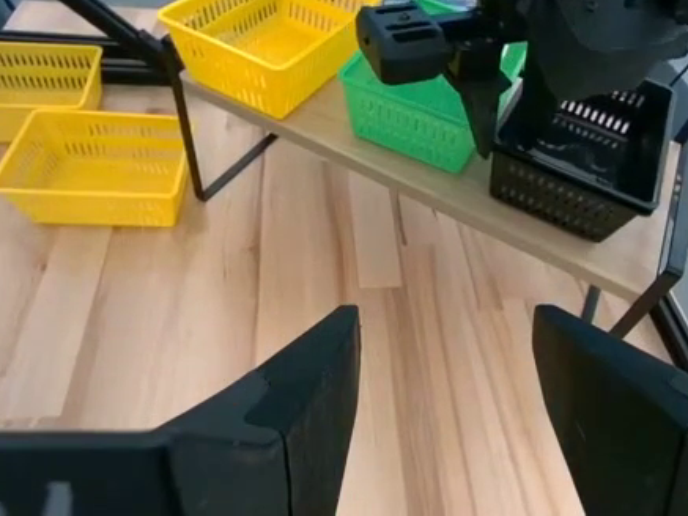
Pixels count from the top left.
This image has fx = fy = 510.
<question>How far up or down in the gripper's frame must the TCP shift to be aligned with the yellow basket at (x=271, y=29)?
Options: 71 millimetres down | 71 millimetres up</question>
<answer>71 millimetres up</answer>
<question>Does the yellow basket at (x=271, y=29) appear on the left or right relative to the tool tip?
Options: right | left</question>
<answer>left</answer>
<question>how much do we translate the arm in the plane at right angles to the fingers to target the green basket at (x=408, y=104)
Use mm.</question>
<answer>8 millimetres left, 19 millimetres up</answer>
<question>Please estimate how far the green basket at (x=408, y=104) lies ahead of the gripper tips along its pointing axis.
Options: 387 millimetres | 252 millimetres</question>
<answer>252 millimetres</answer>
